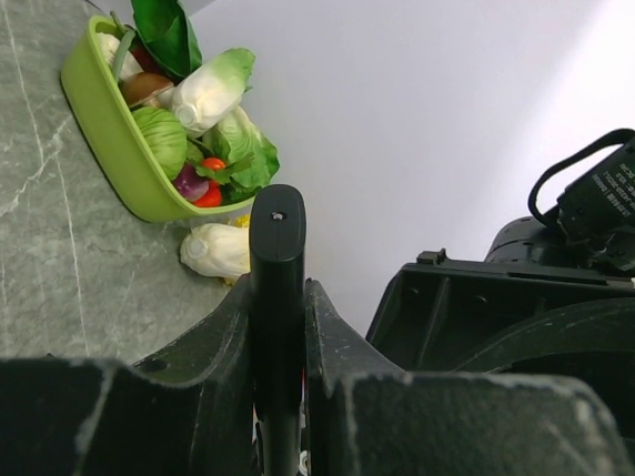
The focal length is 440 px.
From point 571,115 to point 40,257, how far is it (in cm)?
80.3

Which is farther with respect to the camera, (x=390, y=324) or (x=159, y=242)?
(x=159, y=242)

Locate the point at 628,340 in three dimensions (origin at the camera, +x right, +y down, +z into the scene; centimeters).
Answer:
(11.5, 3.8, 16.3)

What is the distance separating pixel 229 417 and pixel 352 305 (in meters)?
0.78

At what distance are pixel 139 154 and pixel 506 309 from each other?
0.43 m

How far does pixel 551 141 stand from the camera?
75.3cm

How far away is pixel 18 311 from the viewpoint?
0.34 metres

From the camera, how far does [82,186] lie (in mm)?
477

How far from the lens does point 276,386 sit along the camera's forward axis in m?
0.11

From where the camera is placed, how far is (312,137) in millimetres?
827

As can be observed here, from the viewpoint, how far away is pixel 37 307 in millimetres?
355

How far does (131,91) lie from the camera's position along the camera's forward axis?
1.731 feet

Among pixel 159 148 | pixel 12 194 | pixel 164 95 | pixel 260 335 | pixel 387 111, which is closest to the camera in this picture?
pixel 260 335

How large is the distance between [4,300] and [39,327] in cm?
3.5

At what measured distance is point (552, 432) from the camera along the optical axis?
1.26 inches

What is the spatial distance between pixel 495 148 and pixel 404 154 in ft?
0.51

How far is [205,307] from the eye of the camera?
60.8cm

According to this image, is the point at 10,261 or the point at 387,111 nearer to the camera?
the point at 10,261

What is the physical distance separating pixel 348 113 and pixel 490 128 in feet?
0.83

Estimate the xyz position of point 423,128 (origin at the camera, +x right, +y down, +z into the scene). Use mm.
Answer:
(191, -199, 789)

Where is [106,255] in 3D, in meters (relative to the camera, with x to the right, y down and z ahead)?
(-0.230, 0.019, 0.463)

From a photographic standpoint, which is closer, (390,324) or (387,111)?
(390,324)

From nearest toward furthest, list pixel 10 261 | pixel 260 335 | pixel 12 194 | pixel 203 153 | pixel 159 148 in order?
pixel 260 335, pixel 10 261, pixel 12 194, pixel 159 148, pixel 203 153
